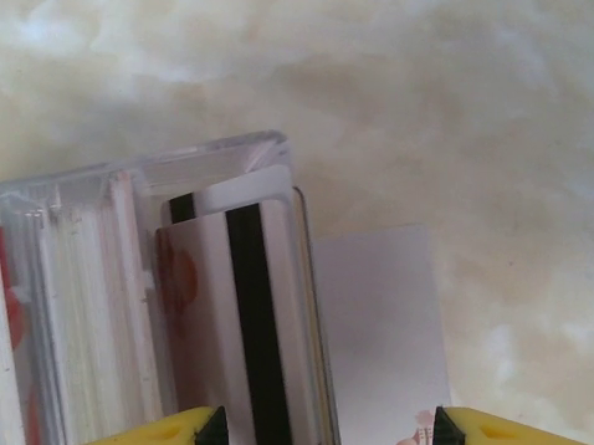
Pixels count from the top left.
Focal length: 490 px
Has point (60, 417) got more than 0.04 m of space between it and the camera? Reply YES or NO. YES
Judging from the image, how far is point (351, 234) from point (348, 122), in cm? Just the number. 3.5
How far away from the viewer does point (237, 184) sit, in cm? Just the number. 9.7
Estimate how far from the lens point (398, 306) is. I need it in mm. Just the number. 152
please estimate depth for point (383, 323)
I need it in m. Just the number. 0.152
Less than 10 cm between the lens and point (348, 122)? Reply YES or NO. NO
